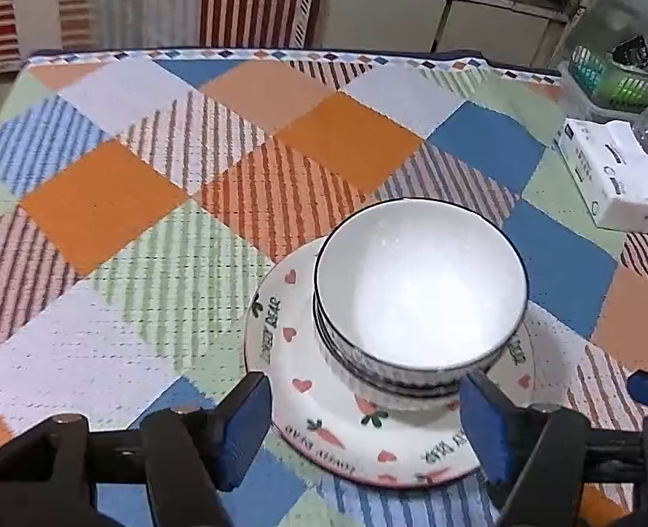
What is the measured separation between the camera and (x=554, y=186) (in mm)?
566

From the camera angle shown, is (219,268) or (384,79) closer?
(219,268)

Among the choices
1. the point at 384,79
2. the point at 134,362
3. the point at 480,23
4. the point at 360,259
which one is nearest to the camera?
the point at 360,259

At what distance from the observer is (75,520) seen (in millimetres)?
61

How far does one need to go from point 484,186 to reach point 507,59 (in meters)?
1.166

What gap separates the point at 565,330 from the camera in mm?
441

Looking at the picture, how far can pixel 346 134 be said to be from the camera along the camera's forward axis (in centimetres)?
57.2

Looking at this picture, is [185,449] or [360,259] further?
[360,259]

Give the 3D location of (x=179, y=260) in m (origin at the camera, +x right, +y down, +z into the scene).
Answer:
(-0.119, -0.002, 0.437)

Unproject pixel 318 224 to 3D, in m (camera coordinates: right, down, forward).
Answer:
(-0.005, -0.034, 0.484)

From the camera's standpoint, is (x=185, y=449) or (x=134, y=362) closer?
(x=185, y=449)

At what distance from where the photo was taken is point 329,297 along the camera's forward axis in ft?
0.957

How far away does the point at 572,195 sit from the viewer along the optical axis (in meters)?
0.562

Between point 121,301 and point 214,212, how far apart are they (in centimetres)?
12.0

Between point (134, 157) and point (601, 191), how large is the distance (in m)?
0.480

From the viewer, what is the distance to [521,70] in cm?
74.2

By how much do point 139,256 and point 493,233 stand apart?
282 millimetres

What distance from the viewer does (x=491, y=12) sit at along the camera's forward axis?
4.486 feet

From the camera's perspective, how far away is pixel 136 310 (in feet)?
1.316

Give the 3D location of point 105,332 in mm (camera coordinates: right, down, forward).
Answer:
(-165, 52, 385)

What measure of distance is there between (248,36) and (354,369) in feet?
4.156

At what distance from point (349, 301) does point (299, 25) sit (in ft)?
4.064

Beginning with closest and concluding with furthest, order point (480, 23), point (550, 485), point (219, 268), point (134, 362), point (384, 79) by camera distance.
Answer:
point (550, 485) → point (134, 362) → point (219, 268) → point (384, 79) → point (480, 23)
